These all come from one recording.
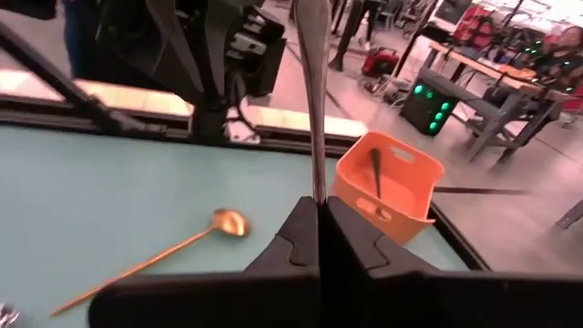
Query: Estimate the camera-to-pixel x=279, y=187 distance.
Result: That's 0.46 m.
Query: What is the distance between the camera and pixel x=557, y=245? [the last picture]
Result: Approximately 2.08 m.
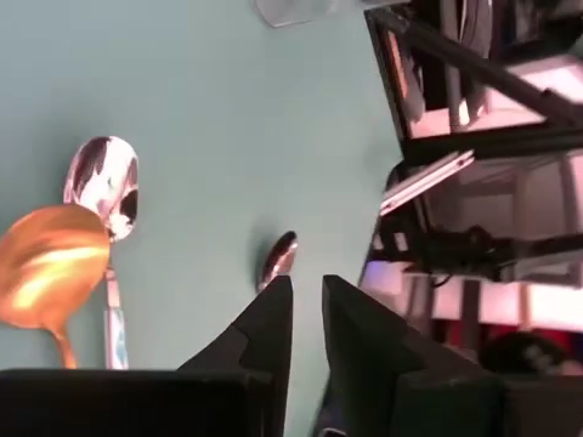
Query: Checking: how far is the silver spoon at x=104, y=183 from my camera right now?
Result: It's 0.16 m away.
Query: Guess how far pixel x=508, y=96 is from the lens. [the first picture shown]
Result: Its depth is about 2.54 m.
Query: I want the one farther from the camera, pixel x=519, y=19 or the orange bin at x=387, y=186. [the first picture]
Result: Pixel x=519, y=19 is the farther one.
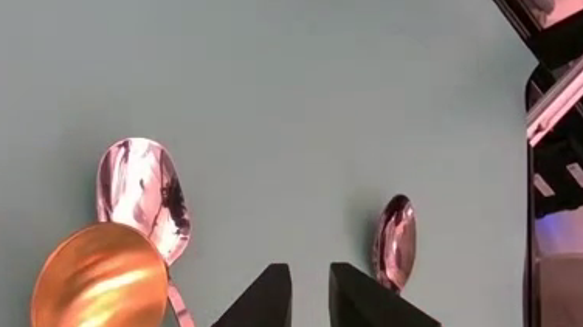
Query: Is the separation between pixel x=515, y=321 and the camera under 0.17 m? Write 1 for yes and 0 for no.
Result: 0
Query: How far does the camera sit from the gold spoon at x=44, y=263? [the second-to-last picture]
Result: Around 0.13 m.
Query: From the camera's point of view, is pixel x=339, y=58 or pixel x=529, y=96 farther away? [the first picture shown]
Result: Looks like pixel x=339, y=58.
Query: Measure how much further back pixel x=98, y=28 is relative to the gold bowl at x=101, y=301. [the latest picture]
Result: 0.06 m behind.
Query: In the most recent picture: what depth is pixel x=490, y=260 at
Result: Close to 0.37 m.
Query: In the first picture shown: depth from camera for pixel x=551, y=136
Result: 3.95 m or so.
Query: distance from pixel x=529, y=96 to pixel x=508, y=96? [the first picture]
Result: It's about 0.16 m.
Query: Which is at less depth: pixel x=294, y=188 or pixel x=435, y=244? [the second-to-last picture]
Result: Going with pixel x=294, y=188.
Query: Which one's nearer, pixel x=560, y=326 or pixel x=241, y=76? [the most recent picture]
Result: The closer one is pixel x=241, y=76.
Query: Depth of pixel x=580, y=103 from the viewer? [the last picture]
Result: It's about 0.59 m away.
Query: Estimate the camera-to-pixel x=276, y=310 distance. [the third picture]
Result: The depth is 0.08 m.
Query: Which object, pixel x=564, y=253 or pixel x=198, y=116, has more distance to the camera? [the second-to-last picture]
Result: Pixel x=564, y=253 is further away.
